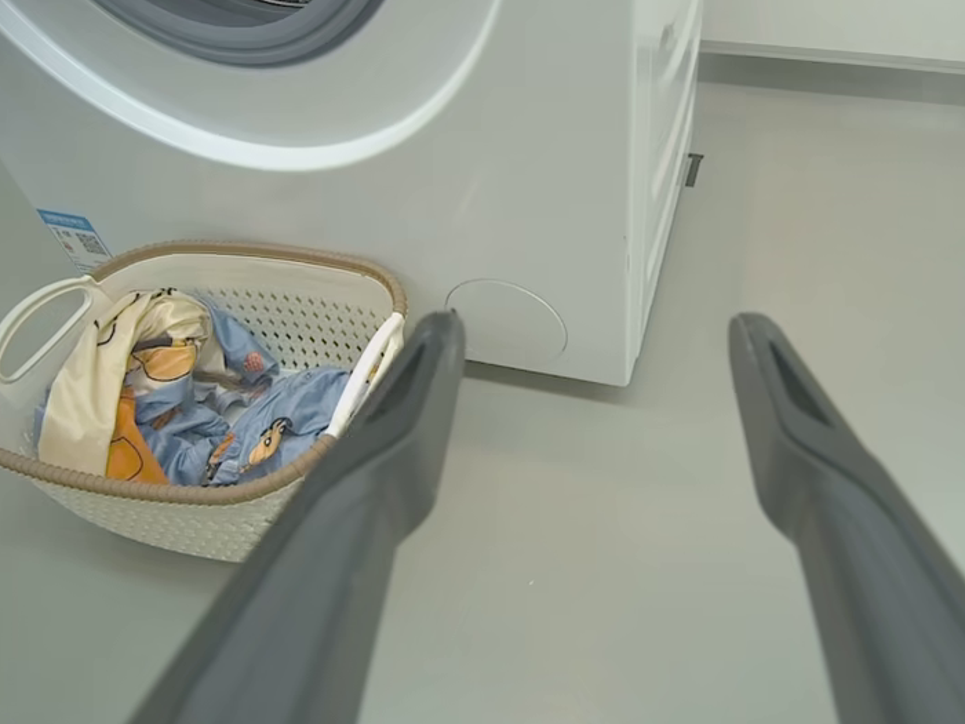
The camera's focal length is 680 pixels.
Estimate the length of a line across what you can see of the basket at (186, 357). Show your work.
True span ~ 23.7 cm
Edges: (90, 521), (253, 245)
Apparent span = sqrt((253 - 90)**2 + (521 - 245)**2) = 321 px
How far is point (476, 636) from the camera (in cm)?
46.7
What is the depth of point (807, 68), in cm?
110.1
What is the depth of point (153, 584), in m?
0.501
